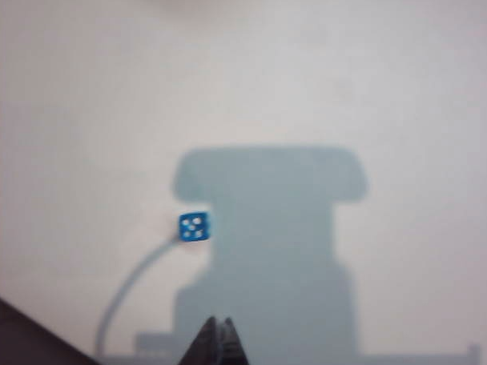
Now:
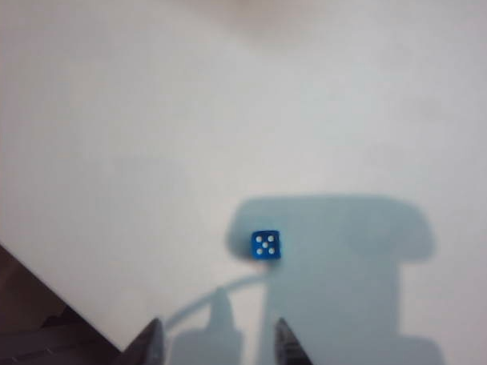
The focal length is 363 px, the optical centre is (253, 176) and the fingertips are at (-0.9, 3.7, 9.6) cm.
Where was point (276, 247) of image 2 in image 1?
[204, 229]
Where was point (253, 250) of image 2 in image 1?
[181, 233]
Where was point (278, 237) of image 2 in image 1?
[206, 219]
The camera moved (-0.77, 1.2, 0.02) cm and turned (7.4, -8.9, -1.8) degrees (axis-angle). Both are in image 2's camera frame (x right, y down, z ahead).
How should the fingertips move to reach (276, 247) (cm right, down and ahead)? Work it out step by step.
In image 1: (204, 229)
Lens distortion: small
Corrected for the turn = (204, 229) rotated by (-7.4, 8.9, 1.8) degrees = (258, 277)
Disparity in y = 277 - 247 = 30 px
Pixels from centre = 277 - 176 = 101 px
Depth = (focal length · move down - pixels from centre · move ahead) / disparity = (363 · 1.2 - 101 · 0.02) / 30 = (435.6 - 2.02) / 30 = 433.58 / 30 = 14.5 cm
Right of the camera = (x - centre x) · depth / focal length = (276 - 253) · 14.5 / 363 = 0.9 cm
Down from the camera = (y - centre y) · depth / focal length = (247 - 176) · 14.5 / 363 = 2.8 cm
Offset = (right, down, depth) - fingertips = (0.9, 2.8, 14.5) - (-0.9, 3.7, 9.6) = (1.8, -0.9, 4.9) cm
Is that point where the fingertips would close? no
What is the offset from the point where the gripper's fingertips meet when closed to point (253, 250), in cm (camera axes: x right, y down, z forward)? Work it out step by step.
In image 1: (181, 233)
Lens distortion: small
Corrected for the turn = (181, 233) rotated by (-7.4, 8.9, 1.8) degrees = (235, 279)
Disparity in y = 279 - 250 = 29 px
Pixels from centre = 279 - 176 = 103 px
Depth = (focal length · move down - pixels from centre · move ahead) / disparity = (363 · 1.2 - 103 · 0.02) / 29 = (435.6 - 2.06) / 29 = 433.54 / 29 = 14.9 cm
Right of the camera = (x - centre x) · depth / focal length = (253 - 253) · 14.9 / 363 = 0.0 cm
Down from the camera = (y - centre y) · depth / focal length = (250 - 176) · 14.9 / 363 = 3.0 cm
Offset = (right, down, depth) - fingertips = (0.0, 3.0, 14.9) - (-0.9, 3.7, 9.6) = (0.9, -0.7, 5.3) cm
Is that point where the fingertips would close? no
